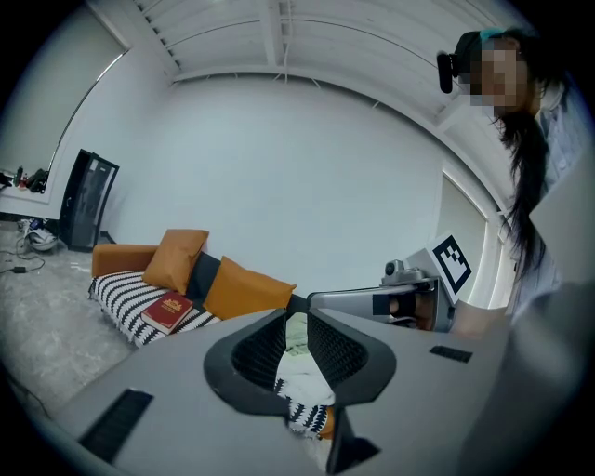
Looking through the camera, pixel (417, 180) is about 38.5 inches away.
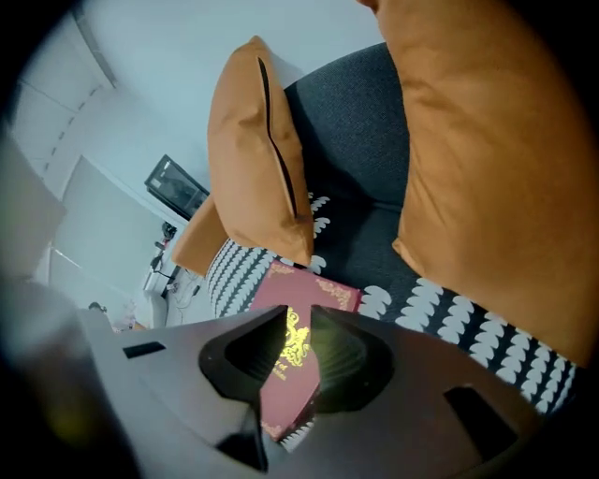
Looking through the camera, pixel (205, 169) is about 66.3 inches away.
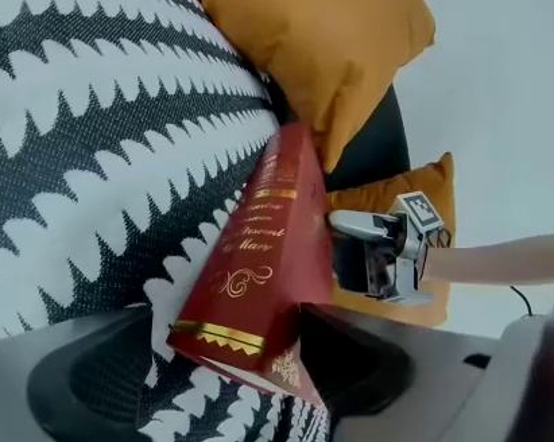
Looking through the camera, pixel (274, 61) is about 10.5 inches away.
